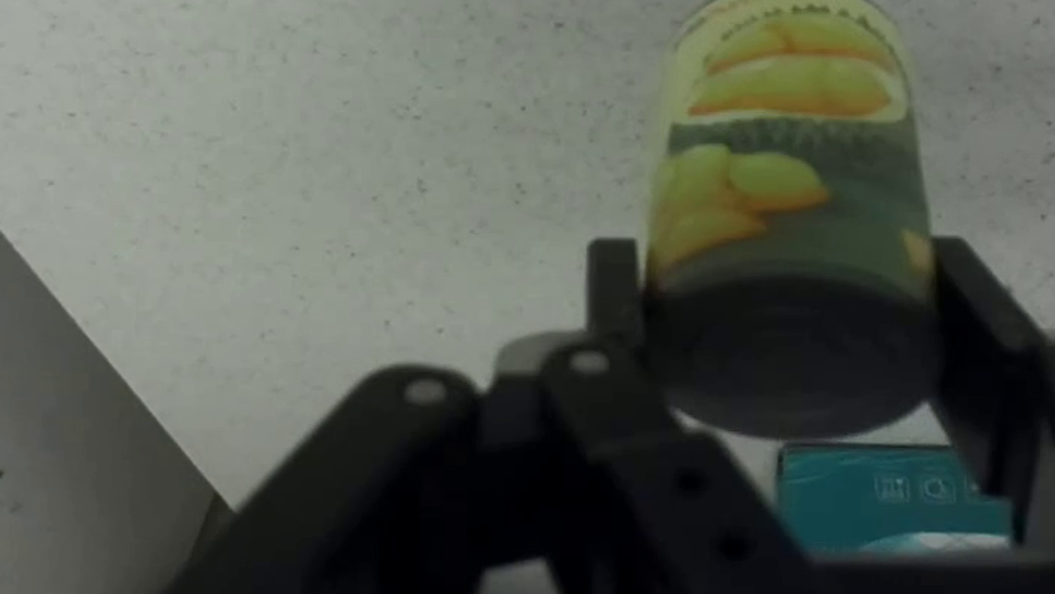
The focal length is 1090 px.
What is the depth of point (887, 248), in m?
0.150
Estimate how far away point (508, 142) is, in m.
0.345
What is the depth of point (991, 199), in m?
0.333
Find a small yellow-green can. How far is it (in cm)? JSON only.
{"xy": [791, 341], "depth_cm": 15.0}
